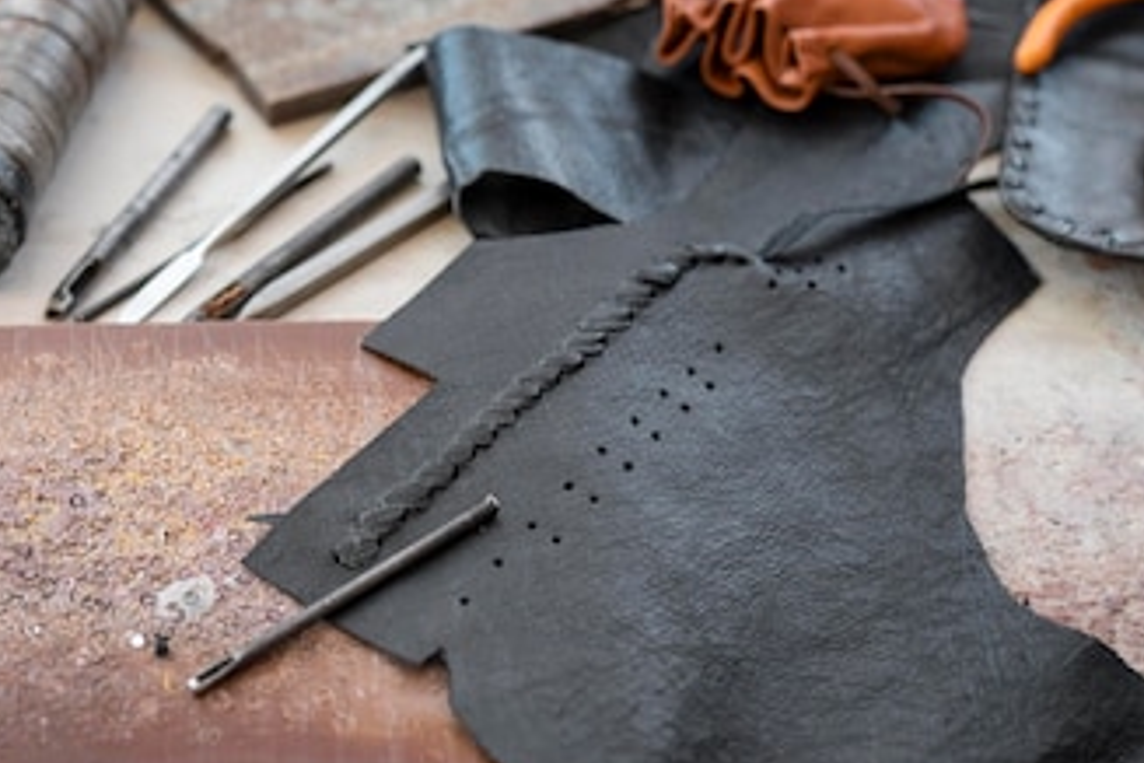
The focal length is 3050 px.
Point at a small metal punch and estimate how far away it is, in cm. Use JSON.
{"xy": [344, 596], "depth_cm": 91.4}
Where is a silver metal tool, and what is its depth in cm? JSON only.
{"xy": [267, 190], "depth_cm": 107.0}
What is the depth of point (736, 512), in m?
0.937
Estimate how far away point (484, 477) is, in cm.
94.4
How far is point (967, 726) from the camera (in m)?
0.888
